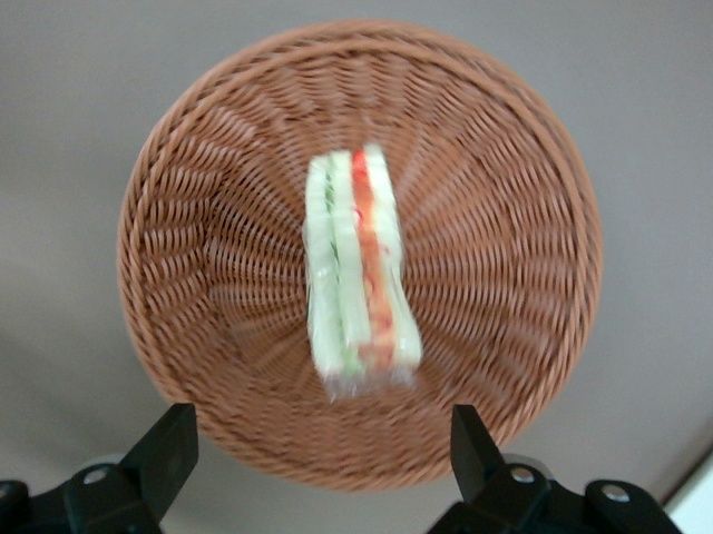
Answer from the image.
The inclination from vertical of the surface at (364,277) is 37°.
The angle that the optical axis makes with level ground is 77°.
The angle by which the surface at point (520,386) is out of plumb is 30°.
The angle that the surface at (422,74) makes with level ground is 57°.
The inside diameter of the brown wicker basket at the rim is 0.274 m.
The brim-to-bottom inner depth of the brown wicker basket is 0.048 m.
